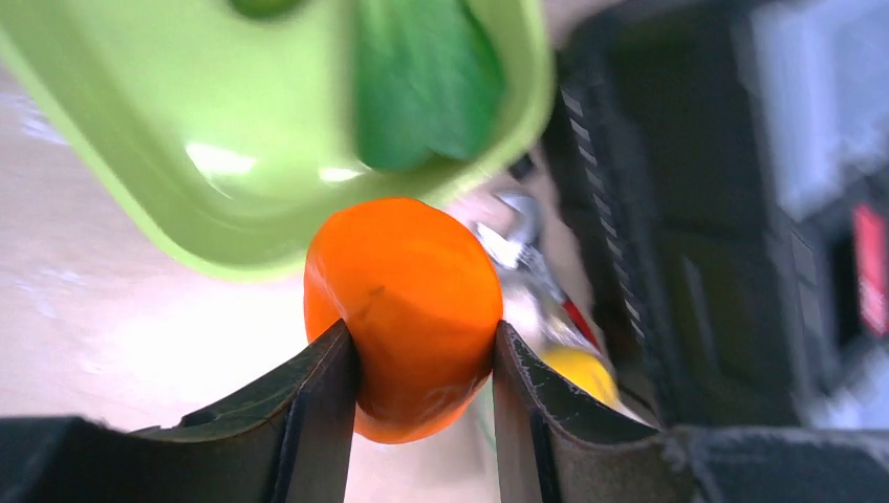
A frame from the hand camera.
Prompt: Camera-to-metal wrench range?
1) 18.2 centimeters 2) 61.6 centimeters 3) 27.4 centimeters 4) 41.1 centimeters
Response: 4

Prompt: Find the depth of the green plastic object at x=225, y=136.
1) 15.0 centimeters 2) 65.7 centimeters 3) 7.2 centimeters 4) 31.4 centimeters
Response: 4

